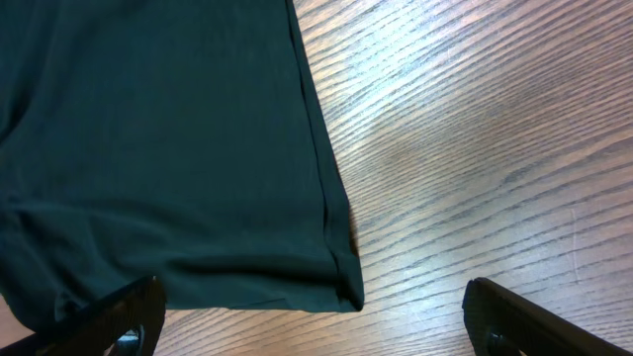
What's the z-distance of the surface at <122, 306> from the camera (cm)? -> Somewhere near 7.5 cm.
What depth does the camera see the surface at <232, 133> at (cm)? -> 26.4 cm from the camera.
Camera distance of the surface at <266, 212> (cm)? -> 27.3 cm or so.
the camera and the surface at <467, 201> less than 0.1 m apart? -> no
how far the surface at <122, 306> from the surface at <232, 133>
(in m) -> roughly 0.202 m
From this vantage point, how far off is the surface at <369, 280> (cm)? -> Looks like 26.1 cm.
